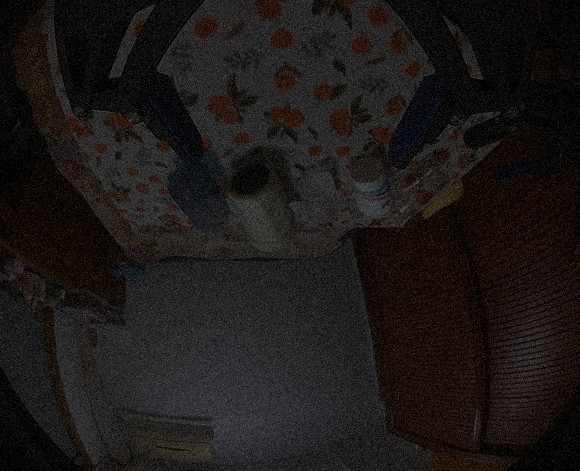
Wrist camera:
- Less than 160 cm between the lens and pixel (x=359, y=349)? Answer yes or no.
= no
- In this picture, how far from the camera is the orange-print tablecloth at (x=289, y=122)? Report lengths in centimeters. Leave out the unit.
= 24.6
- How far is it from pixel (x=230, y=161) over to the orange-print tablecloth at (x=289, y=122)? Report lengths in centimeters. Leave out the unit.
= 10.2
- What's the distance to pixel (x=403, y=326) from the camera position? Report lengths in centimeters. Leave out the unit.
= 103.8
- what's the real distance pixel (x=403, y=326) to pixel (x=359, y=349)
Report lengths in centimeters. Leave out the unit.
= 133.8
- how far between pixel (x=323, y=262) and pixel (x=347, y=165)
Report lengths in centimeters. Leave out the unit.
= 220.0
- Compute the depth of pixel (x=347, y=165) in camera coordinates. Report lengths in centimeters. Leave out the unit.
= 33.2
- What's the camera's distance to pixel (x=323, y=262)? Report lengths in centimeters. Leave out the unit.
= 247.1
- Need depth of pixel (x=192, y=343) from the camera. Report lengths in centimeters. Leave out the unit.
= 175.1
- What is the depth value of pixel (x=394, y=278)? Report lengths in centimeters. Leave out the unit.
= 114.4
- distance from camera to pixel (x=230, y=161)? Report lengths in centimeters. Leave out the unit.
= 29.4
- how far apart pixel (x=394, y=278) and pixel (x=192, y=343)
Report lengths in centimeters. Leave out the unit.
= 182.8
